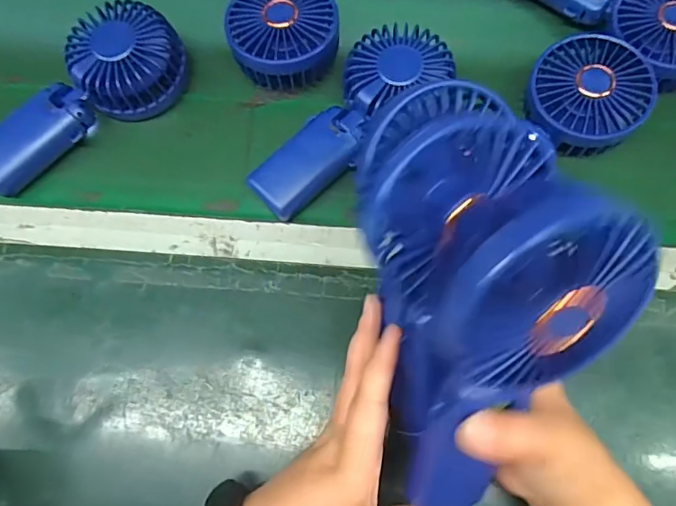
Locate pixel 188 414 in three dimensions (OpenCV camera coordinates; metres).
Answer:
(-0.102, 0.110, 0.344)

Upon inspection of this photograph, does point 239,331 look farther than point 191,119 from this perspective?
No

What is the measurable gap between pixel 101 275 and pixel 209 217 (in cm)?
8.7

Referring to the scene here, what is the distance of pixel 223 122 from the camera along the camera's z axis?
1.384 feet

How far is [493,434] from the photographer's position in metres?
0.221

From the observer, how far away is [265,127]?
42.6 centimetres

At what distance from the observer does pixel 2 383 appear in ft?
1.162

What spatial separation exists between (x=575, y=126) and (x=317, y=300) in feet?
0.740

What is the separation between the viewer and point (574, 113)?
374mm

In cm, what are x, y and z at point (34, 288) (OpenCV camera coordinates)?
(-21.7, 2.6, 36.8)

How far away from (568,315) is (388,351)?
96mm

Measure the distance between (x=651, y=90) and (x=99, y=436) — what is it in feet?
1.513

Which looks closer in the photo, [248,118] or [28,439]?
[28,439]

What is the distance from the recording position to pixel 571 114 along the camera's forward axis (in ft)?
1.228

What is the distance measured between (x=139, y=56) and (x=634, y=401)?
0.434m

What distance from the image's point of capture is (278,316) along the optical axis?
1.187ft

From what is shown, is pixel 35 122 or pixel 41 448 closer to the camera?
pixel 41 448

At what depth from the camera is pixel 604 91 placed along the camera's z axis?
376mm

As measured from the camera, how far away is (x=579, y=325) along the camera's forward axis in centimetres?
19.5

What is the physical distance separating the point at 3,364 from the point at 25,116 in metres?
0.185

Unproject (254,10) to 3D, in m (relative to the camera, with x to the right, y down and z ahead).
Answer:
(-0.064, -0.187, 0.404)
